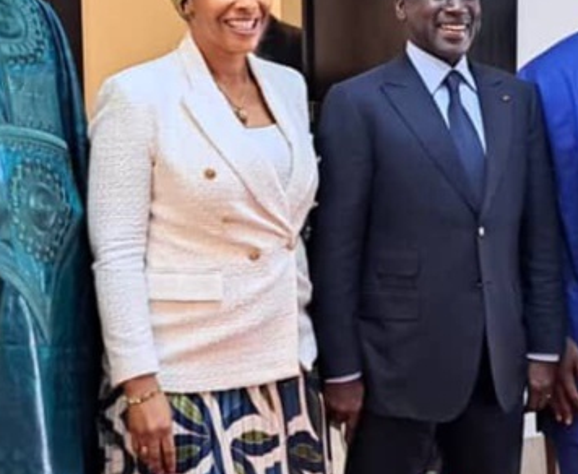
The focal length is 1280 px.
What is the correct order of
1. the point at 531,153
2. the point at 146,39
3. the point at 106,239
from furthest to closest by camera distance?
the point at 146,39
the point at 531,153
the point at 106,239

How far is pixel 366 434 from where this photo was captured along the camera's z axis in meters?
2.29

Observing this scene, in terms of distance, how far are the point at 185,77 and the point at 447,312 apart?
0.61 metres

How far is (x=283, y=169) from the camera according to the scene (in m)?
2.04

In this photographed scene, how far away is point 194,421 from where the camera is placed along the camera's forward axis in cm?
199

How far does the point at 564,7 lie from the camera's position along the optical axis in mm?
3782

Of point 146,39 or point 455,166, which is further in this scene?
point 146,39

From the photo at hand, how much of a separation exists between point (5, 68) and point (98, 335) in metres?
0.45

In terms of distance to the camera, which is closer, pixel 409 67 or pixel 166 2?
pixel 409 67

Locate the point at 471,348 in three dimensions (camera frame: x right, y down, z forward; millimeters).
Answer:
(313, 191, 2216)

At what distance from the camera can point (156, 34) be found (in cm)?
673

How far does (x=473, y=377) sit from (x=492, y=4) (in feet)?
5.67

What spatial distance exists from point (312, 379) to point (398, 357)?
18 cm

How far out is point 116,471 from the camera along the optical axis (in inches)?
79.4

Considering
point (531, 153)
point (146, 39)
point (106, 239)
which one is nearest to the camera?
point (106, 239)

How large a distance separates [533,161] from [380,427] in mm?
548

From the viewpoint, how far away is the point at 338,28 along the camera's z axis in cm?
423

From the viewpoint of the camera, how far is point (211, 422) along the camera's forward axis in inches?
78.7

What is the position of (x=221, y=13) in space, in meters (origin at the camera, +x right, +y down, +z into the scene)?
(-0.10, -0.35, 1.98)

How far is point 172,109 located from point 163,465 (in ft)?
1.80

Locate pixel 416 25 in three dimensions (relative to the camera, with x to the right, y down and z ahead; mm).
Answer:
(224, -373, 2262)

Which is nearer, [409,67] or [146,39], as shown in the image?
[409,67]

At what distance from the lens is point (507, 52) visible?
3711mm
